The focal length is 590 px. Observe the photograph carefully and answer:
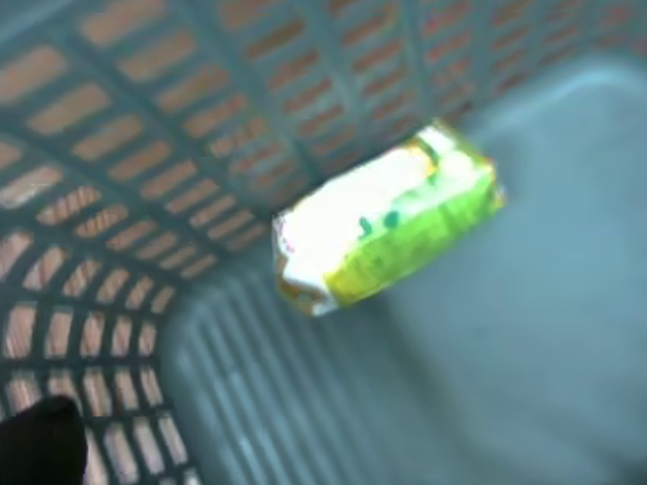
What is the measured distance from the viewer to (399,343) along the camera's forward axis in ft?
1.14

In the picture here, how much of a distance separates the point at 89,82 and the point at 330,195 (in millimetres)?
142

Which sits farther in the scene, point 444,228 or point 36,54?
point 444,228

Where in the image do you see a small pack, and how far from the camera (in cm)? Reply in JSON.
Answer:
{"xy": [384, 220], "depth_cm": 30.5}

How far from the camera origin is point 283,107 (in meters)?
0.26

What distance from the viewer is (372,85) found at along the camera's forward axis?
0.28m

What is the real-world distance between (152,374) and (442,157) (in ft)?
0.69

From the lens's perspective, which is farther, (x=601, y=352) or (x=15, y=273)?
(x=601, y=352)

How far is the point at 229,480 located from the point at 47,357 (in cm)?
13.1

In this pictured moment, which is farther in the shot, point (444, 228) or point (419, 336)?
point (419, 336)

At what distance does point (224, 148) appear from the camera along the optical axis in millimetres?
270

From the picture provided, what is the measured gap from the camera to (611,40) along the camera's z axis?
336 millimetres

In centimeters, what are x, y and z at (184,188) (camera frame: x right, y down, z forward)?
(-6.4, -2.6, 28.3)

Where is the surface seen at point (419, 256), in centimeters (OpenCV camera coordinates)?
(5.3, 0.8, 32.1)

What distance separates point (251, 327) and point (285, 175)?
0.11 meters

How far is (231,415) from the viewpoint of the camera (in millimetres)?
362

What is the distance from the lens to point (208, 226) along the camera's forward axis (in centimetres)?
32.3

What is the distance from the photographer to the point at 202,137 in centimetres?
25.6
